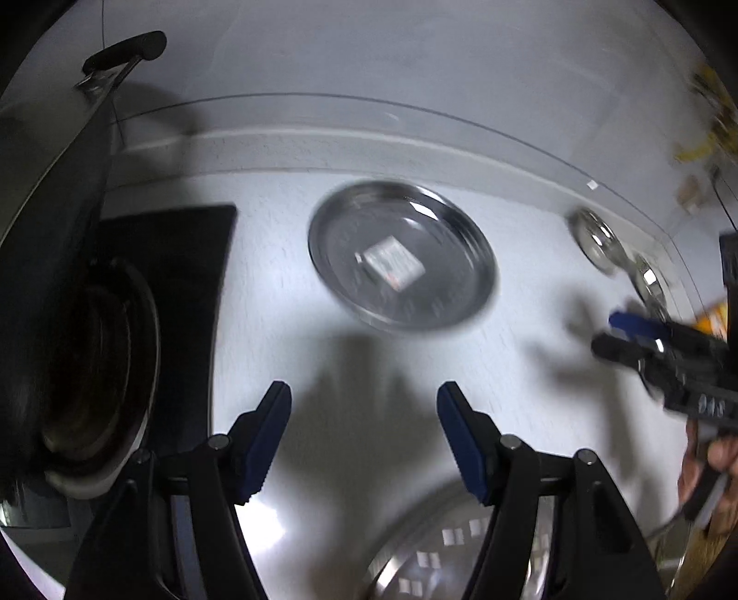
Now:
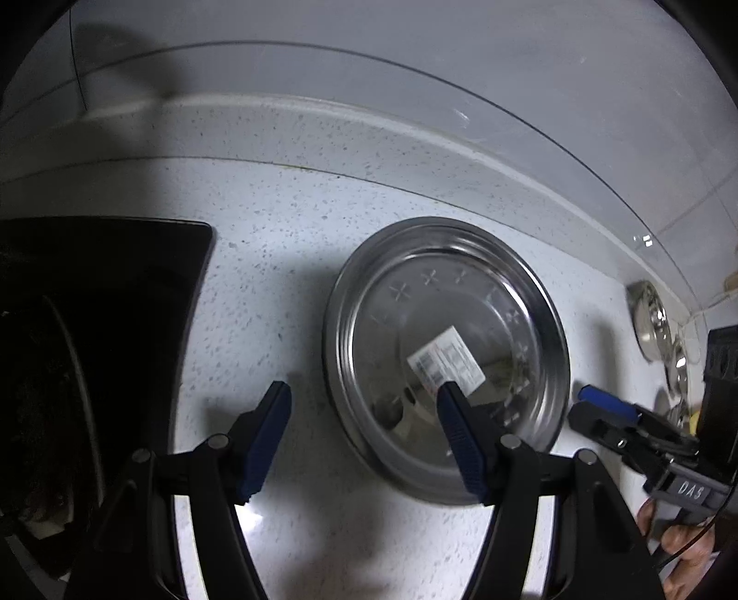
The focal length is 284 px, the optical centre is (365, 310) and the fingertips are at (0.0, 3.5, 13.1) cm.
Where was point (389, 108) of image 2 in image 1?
[332, 122]
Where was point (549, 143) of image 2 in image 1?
[442, 117]
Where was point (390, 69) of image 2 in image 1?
[329, 99]
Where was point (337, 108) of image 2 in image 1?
[301, 127]
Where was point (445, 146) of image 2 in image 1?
[372, 138]
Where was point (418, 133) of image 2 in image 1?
[354, 134]
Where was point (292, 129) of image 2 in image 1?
[275, 145]
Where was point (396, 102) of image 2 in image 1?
[336, 117]
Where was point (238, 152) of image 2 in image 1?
[242, 165]
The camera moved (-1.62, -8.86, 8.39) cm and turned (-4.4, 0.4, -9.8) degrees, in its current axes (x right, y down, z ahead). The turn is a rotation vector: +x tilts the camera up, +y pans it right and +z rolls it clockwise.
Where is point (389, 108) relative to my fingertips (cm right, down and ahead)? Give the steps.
In image 1: (332, 122)
Lens distortion: too large to triangulate
Depth by eye ≈ 14.7 cm
Right of the camera ≈ 1.5 cm
Down from the camera ≈ -12.8 cm
Offset = (right, down, depth) − fingertips = (1.5, -12.8, 14.7) − (0.0, 3.5, 13.1) = (1.5, -16.3, 1.6) cm
Would the fingertips close on that exact spot? no
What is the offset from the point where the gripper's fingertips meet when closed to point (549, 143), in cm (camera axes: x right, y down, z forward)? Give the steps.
In image 1: (442, 117)
Lens distortion: too large to triangulate
Depth by eye ≈ 14.7 cm
Right of the camera ≈ 13.3 cm
Down from the camera ≈ -12.1 cm
Offset = (right, down, depth) − fingertips = (13.3, -12.1, 14.7) − (0.0, 3.5, 13.1) = (13.3, -15.6, 1.6) cm
Would the fingertips close on that exact spot? no
